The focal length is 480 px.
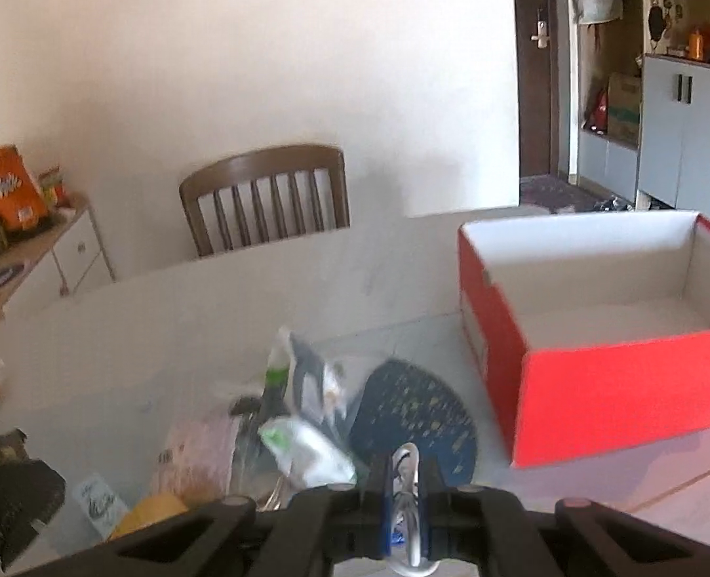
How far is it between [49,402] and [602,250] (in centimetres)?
64.0

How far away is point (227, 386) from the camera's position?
18.30 inches

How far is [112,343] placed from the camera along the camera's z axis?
575 mm

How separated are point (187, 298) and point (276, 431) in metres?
0.383

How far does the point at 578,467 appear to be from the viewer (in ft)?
1.036

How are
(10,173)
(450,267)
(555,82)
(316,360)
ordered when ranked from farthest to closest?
(555,82)
(10,173)
(450,267)
(316,360)

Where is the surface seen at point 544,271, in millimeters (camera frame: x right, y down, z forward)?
(192, -20, 474)

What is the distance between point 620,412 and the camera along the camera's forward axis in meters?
0.298

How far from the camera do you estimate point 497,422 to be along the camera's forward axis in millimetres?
370

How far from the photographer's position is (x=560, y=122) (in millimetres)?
2984

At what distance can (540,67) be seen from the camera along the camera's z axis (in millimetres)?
2855

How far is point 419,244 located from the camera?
2.247 ft

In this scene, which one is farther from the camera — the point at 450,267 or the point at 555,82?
the point at 555,82

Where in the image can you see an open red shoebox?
(634, 389)

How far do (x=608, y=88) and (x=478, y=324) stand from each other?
2802 millimetres

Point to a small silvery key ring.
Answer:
[408, 520]

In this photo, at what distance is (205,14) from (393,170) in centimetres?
70.6

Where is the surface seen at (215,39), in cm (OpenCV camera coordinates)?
(-37.9, -66.6, 114.2)

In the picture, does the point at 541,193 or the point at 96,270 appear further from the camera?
the point at 541,193

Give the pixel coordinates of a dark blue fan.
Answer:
(418, 416)
